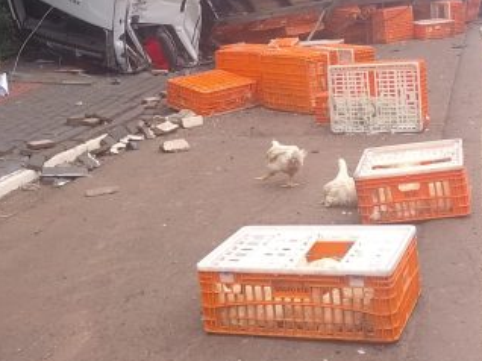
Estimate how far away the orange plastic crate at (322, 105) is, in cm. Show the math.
Endpoints: (320, 91), (322, 124)
True span: about 33.3 cm
Span in pixels = sqrt((322 - 320)^2 + (124 - 91)^2) = 33 px
Focal length: about 850 px
Depth = focal length * true span / span in pixels = 850 * 33.3 / 33 = 857.7 cm
